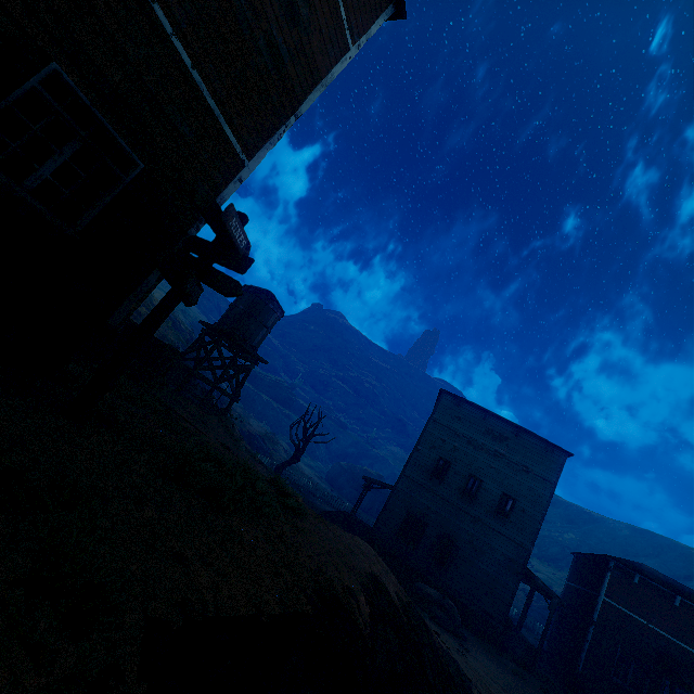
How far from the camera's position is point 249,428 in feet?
119

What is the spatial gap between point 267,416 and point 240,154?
5905 cm

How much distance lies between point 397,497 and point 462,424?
243 inches

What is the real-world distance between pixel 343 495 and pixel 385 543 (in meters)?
29.0

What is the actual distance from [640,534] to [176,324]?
80834 mm

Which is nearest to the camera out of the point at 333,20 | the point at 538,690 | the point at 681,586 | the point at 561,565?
the point at 333,20

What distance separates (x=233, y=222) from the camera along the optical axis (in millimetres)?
4746

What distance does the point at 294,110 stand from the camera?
7289mm

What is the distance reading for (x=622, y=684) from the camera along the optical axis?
17344mm

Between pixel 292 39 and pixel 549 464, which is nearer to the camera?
pixel 292 39

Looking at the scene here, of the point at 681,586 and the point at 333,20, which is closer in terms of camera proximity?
the point at 333,20

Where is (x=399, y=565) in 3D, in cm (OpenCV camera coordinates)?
(302, 1255, 1994)

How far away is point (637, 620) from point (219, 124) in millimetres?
28145

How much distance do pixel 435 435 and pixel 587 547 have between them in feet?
180

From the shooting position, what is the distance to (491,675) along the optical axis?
13305mm

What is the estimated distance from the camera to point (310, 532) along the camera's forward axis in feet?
18.8

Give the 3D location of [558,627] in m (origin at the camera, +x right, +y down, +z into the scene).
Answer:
(14.25, 18.84, 23.33)

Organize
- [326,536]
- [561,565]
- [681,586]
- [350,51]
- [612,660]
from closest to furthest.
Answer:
1. [326,536]
2. [350,51]
3. [612,660]
4. [681,586]
5. [561,565]

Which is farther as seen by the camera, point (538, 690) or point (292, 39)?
point (538, 690)

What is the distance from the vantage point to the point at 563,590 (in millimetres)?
25500

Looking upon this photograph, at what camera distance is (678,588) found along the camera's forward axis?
1888cm

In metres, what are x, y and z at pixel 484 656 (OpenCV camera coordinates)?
(6.00, 13.54, 15.18)

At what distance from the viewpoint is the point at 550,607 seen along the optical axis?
18.0 metres
